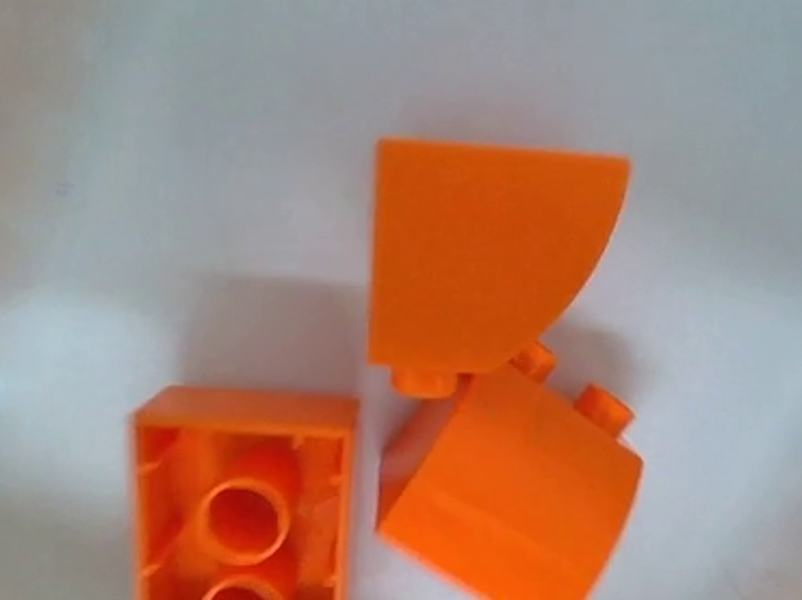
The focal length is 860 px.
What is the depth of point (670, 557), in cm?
15.4
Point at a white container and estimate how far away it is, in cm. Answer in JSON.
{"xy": [76, 133], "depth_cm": 12.6}
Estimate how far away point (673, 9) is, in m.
0.129
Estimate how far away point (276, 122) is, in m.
0.130
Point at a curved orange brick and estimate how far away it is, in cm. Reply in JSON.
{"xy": [493, 232], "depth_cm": 10.5}
